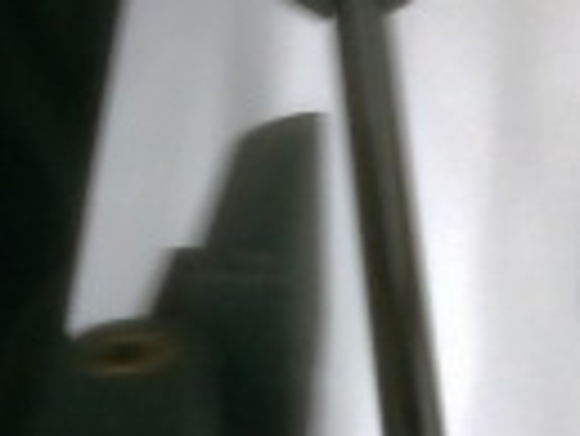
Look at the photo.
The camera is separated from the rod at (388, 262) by twelve centimetres.
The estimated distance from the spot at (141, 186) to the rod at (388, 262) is seven centimetres.
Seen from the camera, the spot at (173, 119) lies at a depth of eighteen centimetres.
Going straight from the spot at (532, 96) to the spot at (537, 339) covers four centimetres.
